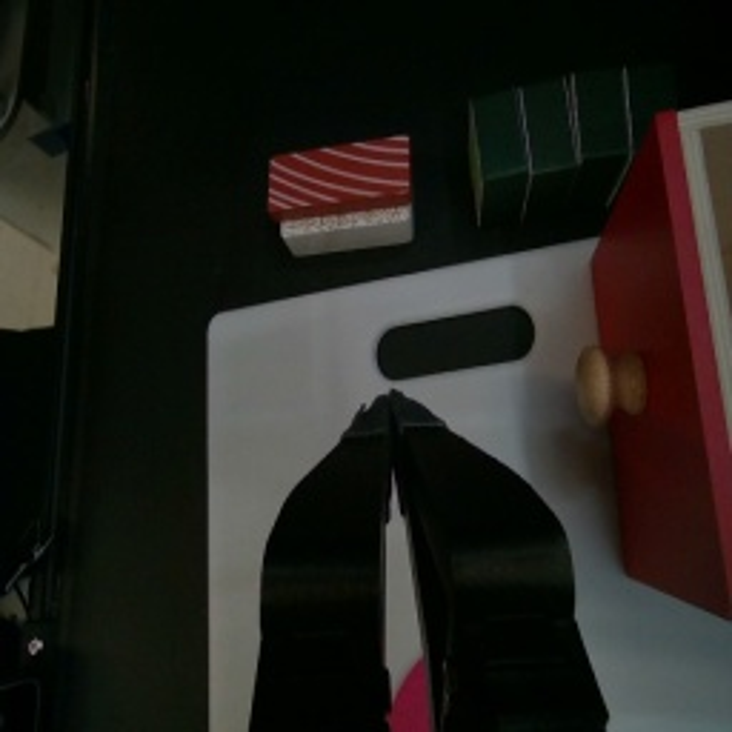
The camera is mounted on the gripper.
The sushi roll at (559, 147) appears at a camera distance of 19.7 centimeters.
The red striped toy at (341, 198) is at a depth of 22.0 centimeters.
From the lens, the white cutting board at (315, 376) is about 23.7 centimeters away.
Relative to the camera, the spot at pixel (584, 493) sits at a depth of 19.9 centimeters.
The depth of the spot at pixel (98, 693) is 22.8 centimeters.
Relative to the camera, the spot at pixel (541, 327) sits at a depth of 21.7 centimeters.
